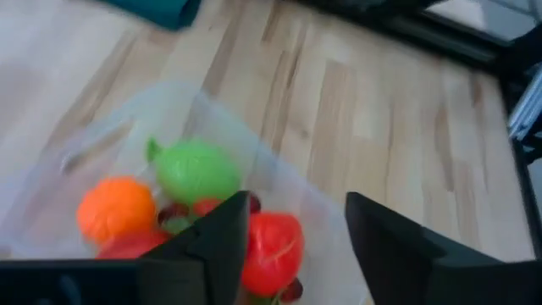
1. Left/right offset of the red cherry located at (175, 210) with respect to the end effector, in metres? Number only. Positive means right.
-0.086
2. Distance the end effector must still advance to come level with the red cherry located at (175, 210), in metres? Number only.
0.087
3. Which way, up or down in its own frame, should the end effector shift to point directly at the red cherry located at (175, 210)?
down
